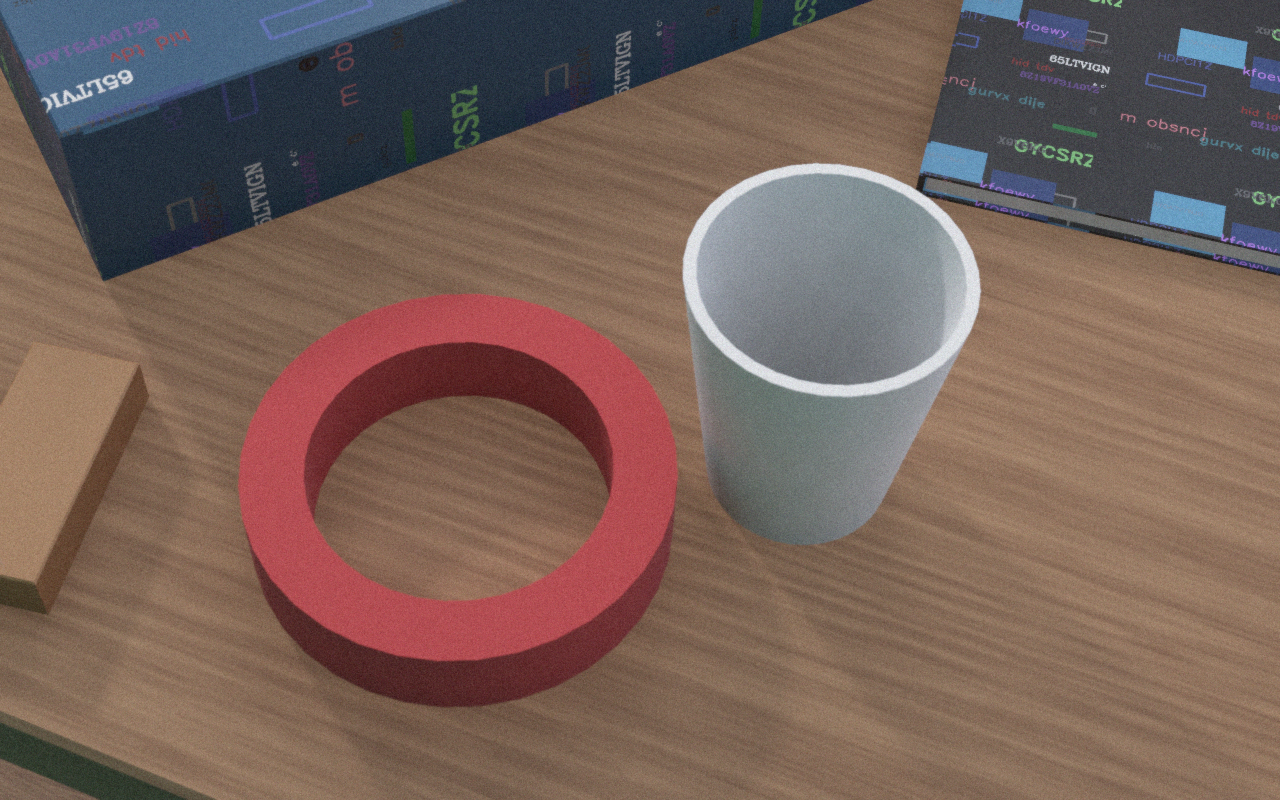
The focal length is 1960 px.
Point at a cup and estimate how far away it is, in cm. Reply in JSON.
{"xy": [827, 317], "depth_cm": 50.1}
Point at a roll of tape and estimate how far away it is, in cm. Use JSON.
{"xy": [459, 634], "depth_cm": 45.5}
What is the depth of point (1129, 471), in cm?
51.7
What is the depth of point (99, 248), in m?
0.53
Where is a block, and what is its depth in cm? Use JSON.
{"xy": [58, 462], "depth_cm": 48.9}
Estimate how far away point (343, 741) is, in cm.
46.5
